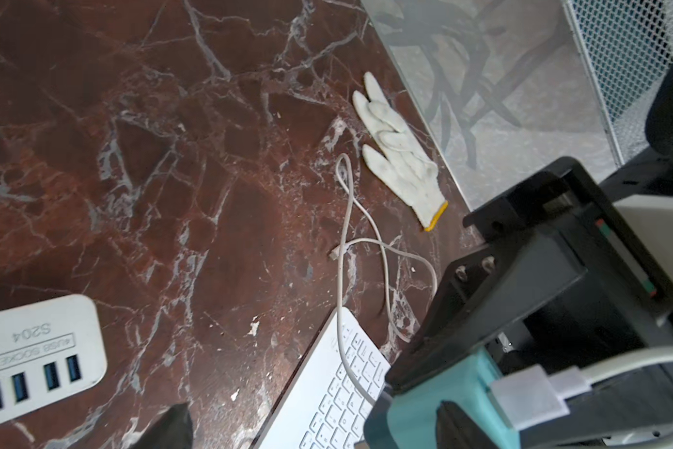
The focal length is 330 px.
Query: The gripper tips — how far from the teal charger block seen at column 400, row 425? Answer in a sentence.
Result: The straight-line distance between the gripper tips and the teal charger block seen at column 400, row 425 is 33 mm.
